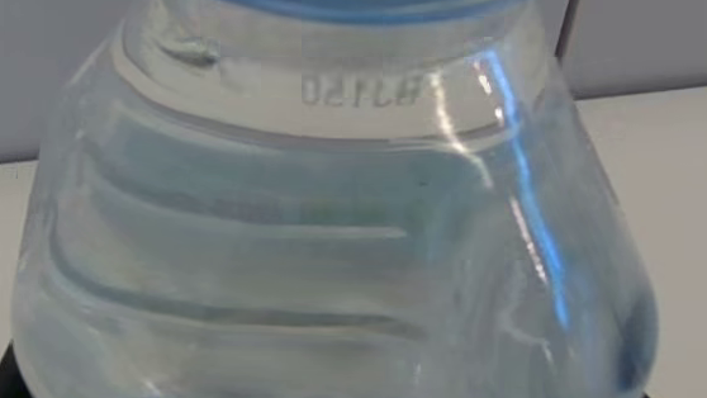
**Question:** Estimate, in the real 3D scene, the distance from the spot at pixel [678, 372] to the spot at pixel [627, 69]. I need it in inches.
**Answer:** 5.6 in

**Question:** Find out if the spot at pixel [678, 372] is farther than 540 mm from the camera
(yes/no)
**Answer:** no

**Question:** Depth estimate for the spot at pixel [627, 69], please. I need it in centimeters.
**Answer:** 36.1 cm

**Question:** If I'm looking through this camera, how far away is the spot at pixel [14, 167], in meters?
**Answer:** 0.319 m

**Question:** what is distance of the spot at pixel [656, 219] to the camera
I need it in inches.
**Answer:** 12.3 in

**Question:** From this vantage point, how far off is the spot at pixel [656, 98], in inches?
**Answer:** 14.4 in

